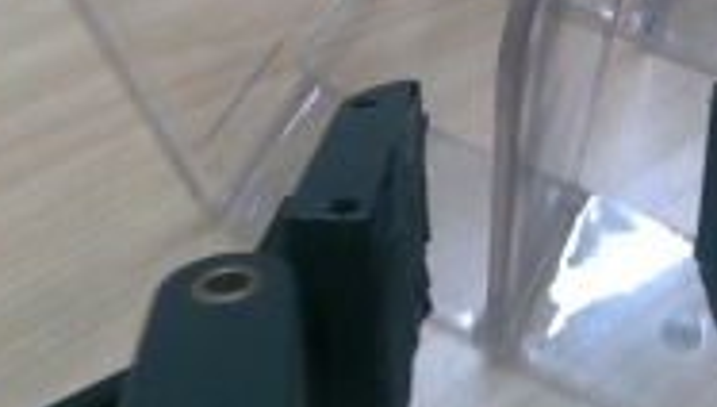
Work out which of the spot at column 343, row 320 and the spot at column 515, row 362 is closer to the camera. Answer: The spot at column 343, row 320 is closer to the camera.
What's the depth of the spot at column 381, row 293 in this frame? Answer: Looks like 0.084 m.
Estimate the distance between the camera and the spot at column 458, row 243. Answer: Close to 0.207 m.
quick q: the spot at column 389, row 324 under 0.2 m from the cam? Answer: yes
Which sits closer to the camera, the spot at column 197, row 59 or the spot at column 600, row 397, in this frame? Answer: The spot at column 600, row 397, it seems.
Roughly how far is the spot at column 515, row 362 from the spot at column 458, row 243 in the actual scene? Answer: About 0.033 m apart.
